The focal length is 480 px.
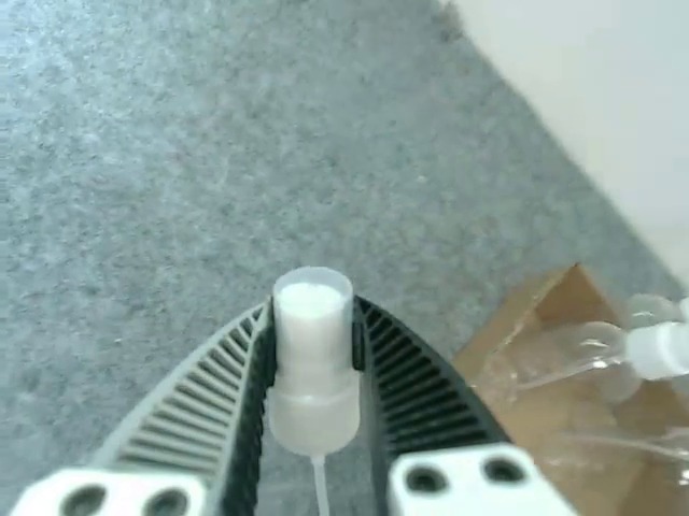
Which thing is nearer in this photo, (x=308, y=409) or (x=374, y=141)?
(x=308, y=409)

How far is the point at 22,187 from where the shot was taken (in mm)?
252

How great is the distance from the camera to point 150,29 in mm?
322

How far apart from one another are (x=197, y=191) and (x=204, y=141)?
37 millimetres

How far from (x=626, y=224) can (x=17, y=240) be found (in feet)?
1.472

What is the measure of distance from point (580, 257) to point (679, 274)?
98mm

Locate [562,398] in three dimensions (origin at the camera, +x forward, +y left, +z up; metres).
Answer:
(0.328, -0.148, -0.093)

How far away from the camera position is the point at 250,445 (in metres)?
0.092

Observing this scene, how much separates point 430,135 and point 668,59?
16.9 cm

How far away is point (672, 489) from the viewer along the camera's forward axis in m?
0.327

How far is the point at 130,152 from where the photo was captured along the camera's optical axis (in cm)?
28.2

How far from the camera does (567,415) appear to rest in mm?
325

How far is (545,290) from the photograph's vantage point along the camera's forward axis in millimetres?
316

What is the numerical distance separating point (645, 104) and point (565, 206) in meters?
0.095

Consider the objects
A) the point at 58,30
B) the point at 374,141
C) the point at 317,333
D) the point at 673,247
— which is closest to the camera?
the point at 317,333

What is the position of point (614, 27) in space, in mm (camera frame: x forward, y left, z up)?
(347, -194, 166)

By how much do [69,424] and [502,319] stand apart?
0.252 m

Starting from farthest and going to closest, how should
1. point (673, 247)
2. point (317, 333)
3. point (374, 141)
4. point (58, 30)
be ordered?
point (673, 247) → point (374, 141) → point (58, 30) → point (317, 333)

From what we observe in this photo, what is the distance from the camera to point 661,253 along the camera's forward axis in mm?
416

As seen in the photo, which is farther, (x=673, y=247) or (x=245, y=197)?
(x=673, y=247)

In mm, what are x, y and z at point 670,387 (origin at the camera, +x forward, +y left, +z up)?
(293, -197, -77)

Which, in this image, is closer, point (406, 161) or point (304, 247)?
point (304, 247)

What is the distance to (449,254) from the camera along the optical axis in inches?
13.55
